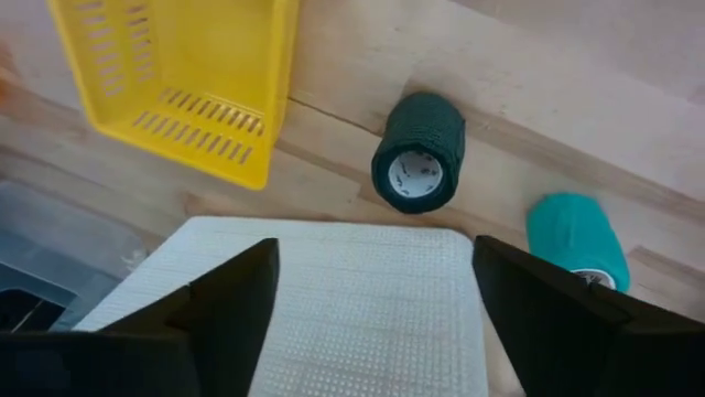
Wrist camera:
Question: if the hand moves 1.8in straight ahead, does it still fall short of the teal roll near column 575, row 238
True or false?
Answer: true

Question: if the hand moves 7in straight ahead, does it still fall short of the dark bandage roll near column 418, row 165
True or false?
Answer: false

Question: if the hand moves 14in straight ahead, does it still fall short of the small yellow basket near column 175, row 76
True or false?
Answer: false

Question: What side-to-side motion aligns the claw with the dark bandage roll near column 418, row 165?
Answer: right 2.5cm

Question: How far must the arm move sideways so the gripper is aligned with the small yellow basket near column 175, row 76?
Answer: left 12.8cm

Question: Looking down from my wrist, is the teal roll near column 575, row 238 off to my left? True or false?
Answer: false

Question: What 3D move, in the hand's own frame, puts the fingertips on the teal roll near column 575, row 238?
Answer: right 11.7cm, then down 3.7cm, then forward 8.5cm

